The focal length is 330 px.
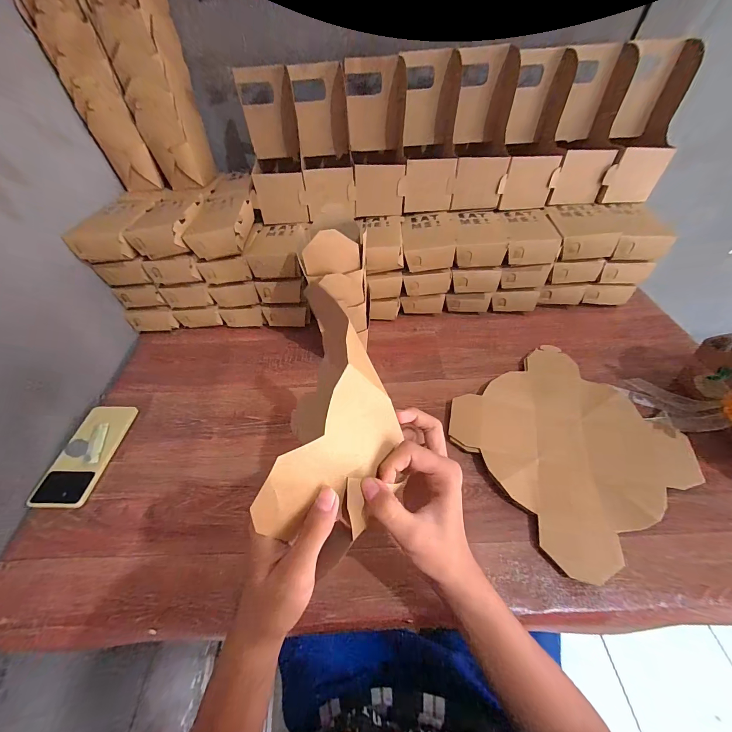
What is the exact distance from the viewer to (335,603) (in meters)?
0.37

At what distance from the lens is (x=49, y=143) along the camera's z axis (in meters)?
0.51

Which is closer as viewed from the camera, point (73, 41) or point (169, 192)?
point (73, 41)

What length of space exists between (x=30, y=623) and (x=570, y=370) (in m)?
0.79

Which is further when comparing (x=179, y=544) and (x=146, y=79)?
(x=146, y=79)

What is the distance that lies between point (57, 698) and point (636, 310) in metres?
1.18

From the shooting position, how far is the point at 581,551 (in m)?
0.38

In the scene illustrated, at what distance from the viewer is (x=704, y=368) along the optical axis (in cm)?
48.0

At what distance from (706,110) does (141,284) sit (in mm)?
1736

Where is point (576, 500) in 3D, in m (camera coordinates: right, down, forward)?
(0.269, 0.172, 0.417)

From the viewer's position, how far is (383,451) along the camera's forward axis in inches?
10.86

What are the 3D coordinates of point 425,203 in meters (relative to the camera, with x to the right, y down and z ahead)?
(0.116, -0.317, 0.635)

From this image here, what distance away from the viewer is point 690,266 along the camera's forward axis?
1152 millimetres

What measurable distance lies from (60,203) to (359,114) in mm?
537

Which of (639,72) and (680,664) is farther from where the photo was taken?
(680,664)

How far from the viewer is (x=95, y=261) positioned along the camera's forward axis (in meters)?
0.56

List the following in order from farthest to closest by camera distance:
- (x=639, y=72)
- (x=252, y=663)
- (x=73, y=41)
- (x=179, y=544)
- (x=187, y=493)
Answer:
(x=639, y=72) → (x=73, y=41) → (x=187, y=493) → (x=179, y=544) → (x=252, y=663)

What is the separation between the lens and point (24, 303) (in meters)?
0.50

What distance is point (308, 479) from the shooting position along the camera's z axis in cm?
22.9

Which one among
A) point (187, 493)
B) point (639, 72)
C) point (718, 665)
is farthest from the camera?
point (718, 665)

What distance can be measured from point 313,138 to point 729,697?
5.364ft

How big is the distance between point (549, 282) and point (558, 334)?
0.338ft

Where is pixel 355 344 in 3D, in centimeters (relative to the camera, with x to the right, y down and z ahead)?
(-0.8, -1.8, 26.9)
